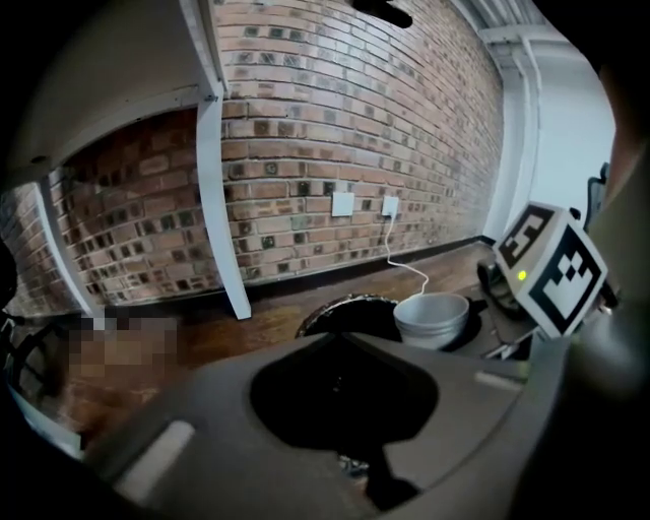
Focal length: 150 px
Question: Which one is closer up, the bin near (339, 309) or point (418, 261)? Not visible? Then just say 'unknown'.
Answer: bin near (339, 309)

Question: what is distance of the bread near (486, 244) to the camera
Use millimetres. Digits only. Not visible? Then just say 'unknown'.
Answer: unknown

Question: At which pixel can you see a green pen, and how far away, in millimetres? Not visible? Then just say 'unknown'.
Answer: unknown

